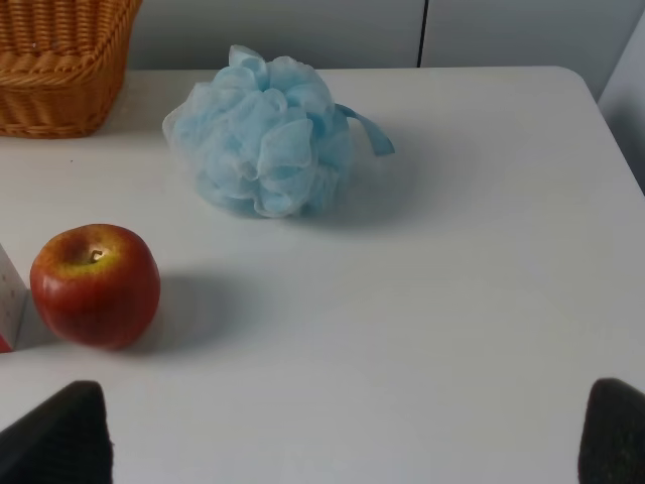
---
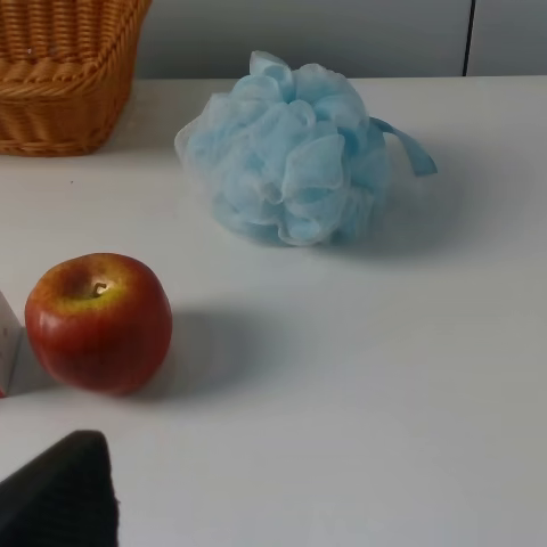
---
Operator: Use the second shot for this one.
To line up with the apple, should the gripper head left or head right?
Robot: Left
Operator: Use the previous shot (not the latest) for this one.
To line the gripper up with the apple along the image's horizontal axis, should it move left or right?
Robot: Left
